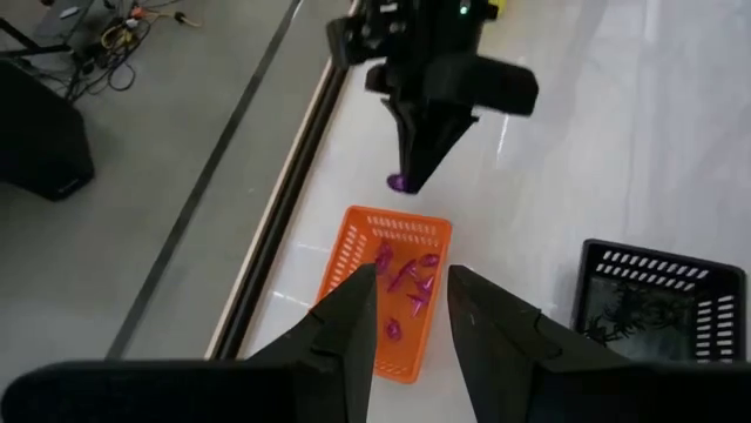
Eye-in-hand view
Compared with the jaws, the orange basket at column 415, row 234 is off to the right.
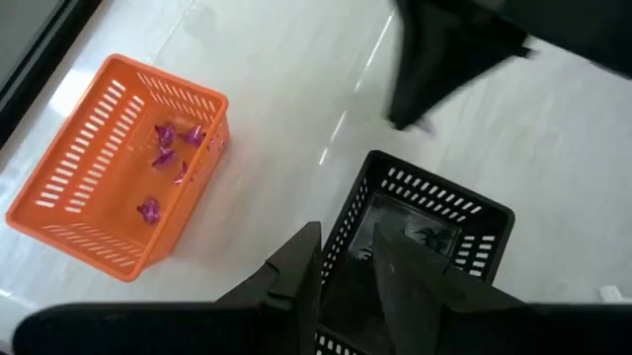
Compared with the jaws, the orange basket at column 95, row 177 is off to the left.
